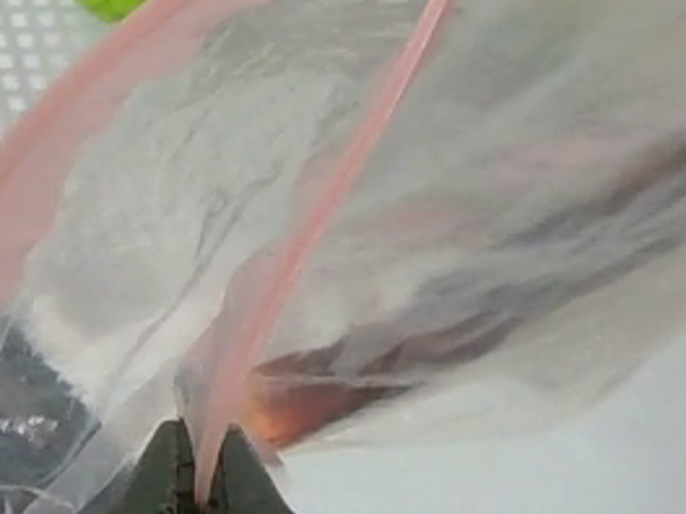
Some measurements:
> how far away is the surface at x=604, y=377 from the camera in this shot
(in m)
Depth: 0.400 m.
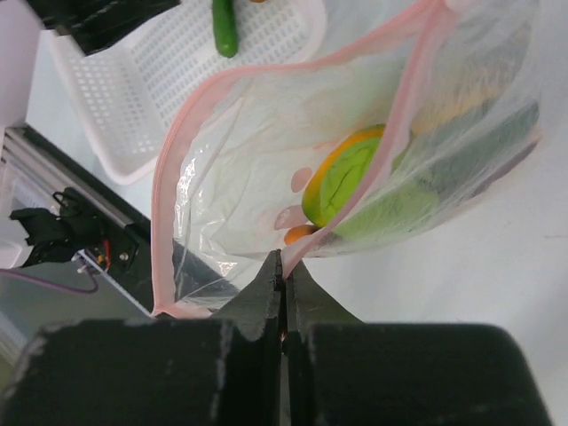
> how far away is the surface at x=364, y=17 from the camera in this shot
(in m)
Depth: 0.399 m.
